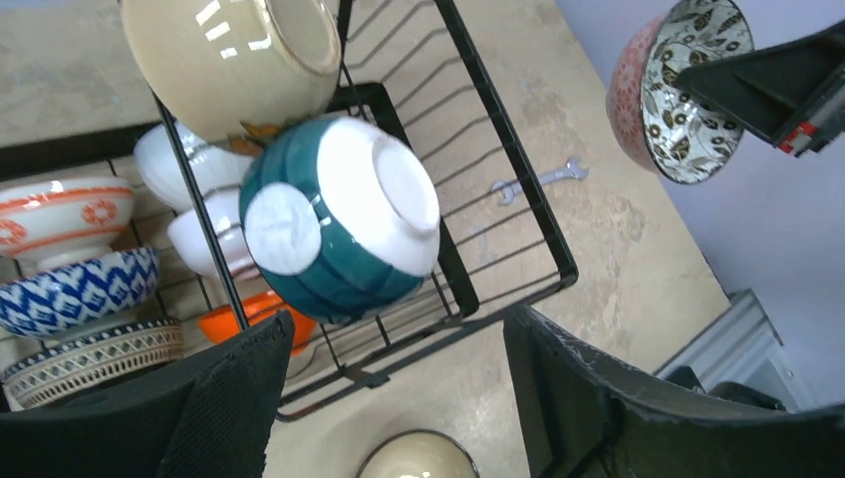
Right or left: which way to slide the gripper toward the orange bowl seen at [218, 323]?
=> left
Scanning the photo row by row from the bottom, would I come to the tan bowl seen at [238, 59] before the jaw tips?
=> no
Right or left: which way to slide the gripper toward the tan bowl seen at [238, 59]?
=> left
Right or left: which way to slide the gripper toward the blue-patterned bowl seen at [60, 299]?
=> left
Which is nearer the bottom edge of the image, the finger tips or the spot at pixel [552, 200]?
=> the finger tips
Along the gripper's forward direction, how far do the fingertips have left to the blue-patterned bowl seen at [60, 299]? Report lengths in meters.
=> 0.088
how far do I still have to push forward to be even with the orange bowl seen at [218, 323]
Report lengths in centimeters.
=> 9.8
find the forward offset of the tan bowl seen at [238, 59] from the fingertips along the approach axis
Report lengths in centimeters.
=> 11.8
